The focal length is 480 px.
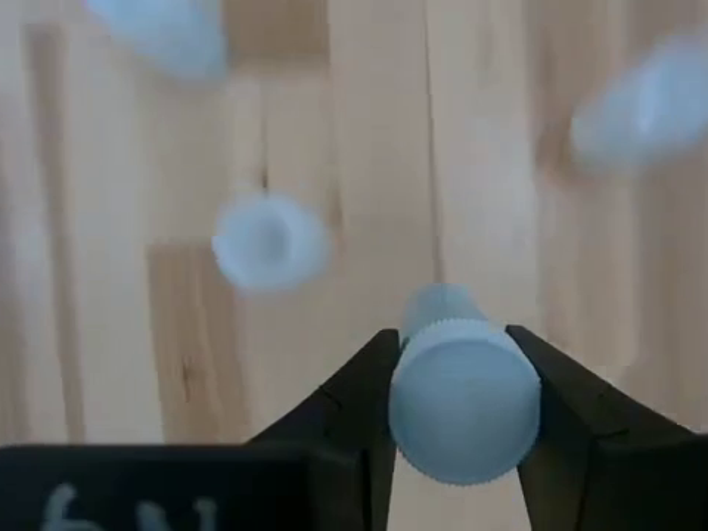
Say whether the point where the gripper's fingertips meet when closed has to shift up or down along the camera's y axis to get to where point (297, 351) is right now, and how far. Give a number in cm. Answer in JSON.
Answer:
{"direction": "down", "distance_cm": 2.0}

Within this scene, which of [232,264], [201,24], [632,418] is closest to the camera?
[632,418]

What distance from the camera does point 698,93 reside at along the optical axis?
5.78 inches

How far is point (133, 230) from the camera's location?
22.8 cm

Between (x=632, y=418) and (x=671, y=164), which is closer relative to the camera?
(x=632, y=418)

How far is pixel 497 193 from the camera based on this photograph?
0.213m

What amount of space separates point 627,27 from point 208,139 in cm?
19.7

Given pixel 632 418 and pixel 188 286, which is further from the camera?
pixel 188 286

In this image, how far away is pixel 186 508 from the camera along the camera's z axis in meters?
0.038

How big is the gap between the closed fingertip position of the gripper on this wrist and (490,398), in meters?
0.028

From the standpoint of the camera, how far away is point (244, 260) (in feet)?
0.532

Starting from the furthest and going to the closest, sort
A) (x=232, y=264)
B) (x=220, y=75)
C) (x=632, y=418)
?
1. (x=220, y=75)
2. (x=232, y=264)
3. (x=632, y=418)

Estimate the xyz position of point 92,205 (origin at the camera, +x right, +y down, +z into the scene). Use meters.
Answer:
(-0.118, -0.027, 0.229)

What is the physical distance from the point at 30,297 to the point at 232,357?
0.318 ft

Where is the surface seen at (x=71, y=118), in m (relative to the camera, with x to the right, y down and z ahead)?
(-0.127, -0.067, 0.229)

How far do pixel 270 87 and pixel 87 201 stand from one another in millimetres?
98

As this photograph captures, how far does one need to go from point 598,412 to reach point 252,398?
185 millimetres

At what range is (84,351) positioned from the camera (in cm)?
23.1

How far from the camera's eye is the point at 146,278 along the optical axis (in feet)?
0.747

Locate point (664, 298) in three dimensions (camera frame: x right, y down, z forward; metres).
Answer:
(0.143, 0.015, 0.207)

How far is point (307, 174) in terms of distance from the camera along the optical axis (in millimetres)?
220

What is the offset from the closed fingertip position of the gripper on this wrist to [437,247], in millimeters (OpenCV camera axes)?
(17, -28, 109)

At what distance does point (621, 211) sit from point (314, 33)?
6.35 inches

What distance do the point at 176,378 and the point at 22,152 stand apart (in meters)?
0.124

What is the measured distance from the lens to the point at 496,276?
21.4 centimetres

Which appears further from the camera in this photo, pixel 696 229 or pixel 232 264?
pixel 696 229

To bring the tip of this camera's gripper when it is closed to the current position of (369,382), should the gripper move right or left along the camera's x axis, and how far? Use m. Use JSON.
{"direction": "left", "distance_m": 0.018}
